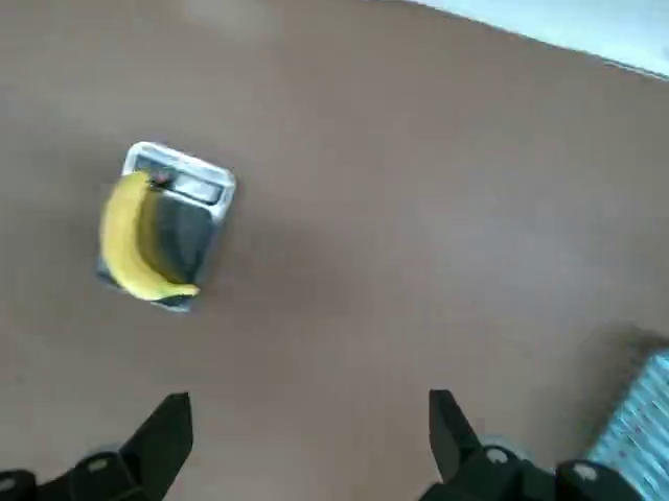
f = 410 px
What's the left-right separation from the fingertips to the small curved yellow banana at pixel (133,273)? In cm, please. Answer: 24.8 centimetres left
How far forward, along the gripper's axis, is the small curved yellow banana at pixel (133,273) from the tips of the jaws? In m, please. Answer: 0.351 metres
